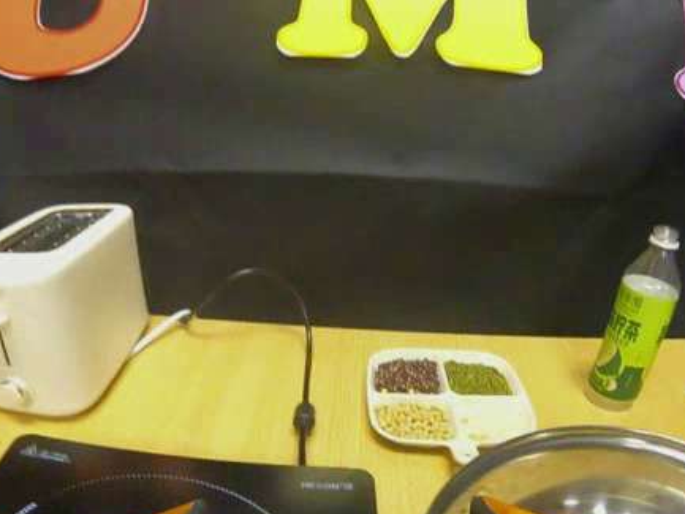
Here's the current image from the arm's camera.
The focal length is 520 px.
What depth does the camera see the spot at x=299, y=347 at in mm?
520 mm
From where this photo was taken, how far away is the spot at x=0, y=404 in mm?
344 mm
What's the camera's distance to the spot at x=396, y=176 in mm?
612 mm
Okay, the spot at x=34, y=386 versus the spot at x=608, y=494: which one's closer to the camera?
the spot at x=608, y=494
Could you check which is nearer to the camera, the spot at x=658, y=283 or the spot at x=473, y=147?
the spot at x=658, y=283
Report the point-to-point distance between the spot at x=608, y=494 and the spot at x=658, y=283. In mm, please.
213 mm
